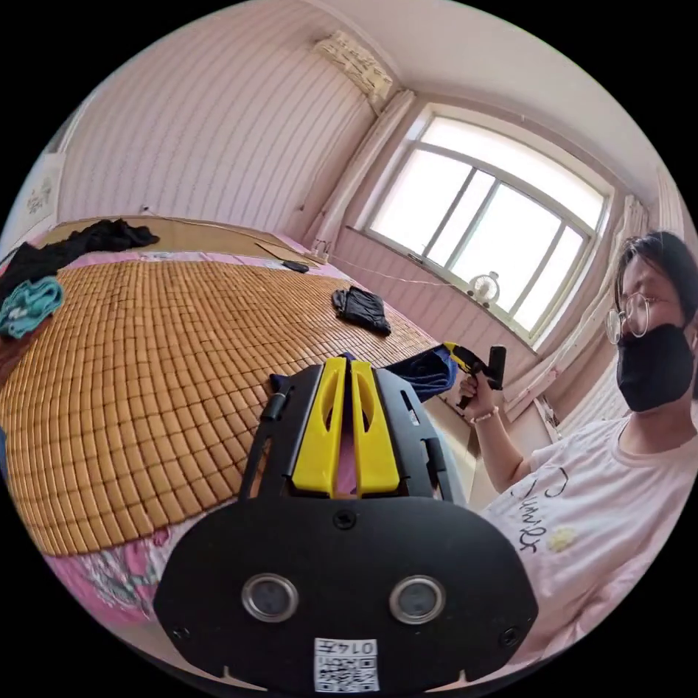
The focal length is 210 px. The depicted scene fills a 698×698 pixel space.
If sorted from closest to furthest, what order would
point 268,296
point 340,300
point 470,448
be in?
point 268,296, point 340,300, point 470,448

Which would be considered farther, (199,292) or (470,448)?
(470,448)

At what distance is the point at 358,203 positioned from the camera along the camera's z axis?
91.46 inches

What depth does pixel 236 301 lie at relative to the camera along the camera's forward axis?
64.8cm

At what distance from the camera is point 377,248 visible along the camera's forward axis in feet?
7.614

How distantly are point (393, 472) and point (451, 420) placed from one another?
7.753ft

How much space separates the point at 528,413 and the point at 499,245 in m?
1.756

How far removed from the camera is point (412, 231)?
2276mm

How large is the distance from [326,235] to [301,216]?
42.6 cm

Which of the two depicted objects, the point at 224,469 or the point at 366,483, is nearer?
the point at 366,483

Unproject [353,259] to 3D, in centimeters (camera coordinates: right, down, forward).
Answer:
(5.5, -113.1, 249.2)

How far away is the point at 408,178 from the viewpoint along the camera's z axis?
211.7cm

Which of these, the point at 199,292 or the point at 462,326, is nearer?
the point at 199,292

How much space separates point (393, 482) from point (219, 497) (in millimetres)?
294

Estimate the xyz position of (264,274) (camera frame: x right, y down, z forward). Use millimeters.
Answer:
(-431, -381, 969)

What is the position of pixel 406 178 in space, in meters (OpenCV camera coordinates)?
(0.743, -2.252, 2.135)

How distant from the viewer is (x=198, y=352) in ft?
1.297

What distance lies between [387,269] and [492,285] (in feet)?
3.871

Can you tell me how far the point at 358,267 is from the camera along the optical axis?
2.424 metres

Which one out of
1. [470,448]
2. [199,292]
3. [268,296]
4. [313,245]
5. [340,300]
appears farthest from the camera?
[313,245]

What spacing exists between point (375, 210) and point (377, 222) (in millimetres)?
170

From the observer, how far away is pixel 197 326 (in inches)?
17.99

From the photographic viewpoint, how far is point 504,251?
5.680 feet
